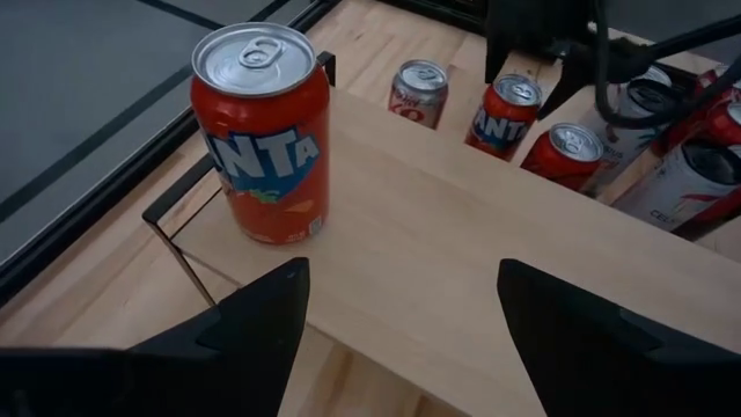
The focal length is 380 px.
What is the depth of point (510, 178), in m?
0.305
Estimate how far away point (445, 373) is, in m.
0.213
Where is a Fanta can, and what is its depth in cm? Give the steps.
Position in the image: (261, 132)
Opposite edges: (202, 133), (328, 133)
Apparent size = 328 − 202 = 126 px
Physical size ≈ 5.9 cm
Depth = focal length × physical size ÷ apparent size = 380 × 5.9 ÷ 126 = 17.8 cm
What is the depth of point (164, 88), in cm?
170.0
